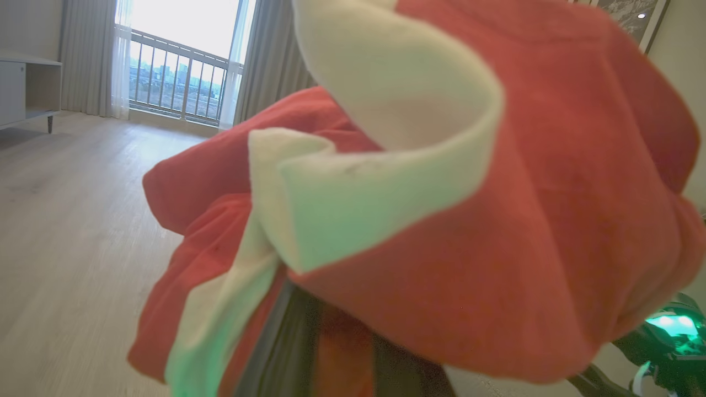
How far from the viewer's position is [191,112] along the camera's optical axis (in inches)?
124.68

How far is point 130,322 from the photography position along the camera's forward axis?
2.211 ft

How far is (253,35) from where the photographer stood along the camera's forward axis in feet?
10.131

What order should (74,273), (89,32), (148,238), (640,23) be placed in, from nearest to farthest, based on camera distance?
1. (74,273)
2. (148,238)
3. (640,23)
4. (89,32)

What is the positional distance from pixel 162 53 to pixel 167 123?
75.7cm

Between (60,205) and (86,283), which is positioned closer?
(86,283)

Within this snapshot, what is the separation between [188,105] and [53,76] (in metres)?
1.542

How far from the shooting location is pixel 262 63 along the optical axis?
3238 mm

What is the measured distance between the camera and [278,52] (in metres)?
3.296

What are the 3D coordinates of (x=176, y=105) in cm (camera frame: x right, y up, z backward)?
(-201.2, 98.4, -306.6)

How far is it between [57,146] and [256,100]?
204.1 centimetres

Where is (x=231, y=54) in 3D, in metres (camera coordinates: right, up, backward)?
(-1.412, 1.618, -3.170)

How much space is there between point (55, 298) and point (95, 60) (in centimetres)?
283.5

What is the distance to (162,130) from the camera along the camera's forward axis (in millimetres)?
2748

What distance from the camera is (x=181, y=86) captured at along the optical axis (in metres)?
3.042

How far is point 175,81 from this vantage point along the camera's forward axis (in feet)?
9.826

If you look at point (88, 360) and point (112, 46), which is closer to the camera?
point (88, 360)
